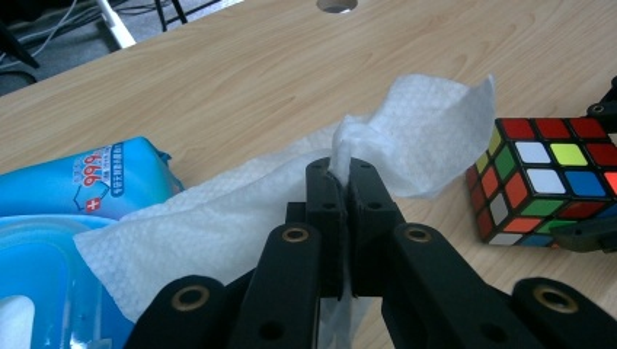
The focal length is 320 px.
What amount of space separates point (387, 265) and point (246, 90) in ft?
0.83

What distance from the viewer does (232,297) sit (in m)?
0.06

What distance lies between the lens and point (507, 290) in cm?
18.2

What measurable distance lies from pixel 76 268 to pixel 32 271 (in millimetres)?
22

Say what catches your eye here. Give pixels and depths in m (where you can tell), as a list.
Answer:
- wipe (421,133)
- blue wipes pack (88,178): 0.159 m
- cube (546,178): 0.156 m

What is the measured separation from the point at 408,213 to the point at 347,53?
0.611 ft

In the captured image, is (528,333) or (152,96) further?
(152,96)

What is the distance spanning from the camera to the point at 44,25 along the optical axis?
147.3 centimetres

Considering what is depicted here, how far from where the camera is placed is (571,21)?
33.3cm

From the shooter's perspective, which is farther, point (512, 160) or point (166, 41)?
point (166, 41)

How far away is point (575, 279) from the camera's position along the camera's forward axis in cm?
18.3

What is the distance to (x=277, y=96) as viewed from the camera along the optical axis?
0.29 meters

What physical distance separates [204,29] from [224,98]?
12.6 cm

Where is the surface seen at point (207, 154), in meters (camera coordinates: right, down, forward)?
(-0.080, -0.015, 0.252)

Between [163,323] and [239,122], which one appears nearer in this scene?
[163,323]

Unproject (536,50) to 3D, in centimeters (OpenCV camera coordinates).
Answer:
(22.6, -12.2, 30.8)

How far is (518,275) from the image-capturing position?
0.19 m

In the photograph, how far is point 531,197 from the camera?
15.3 cm
